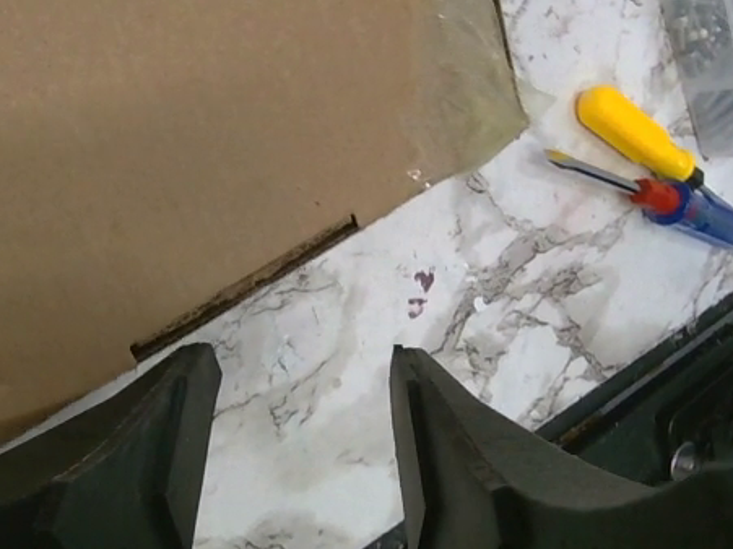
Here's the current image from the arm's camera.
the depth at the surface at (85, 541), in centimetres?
Approx. 6.9 cm.

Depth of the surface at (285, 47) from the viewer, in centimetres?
Approx. 13.4 cm.

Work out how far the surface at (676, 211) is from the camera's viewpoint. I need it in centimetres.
Approx. 32.7 cm.

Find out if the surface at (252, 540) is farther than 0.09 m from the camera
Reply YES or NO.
YES.

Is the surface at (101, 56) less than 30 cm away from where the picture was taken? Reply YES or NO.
YES.

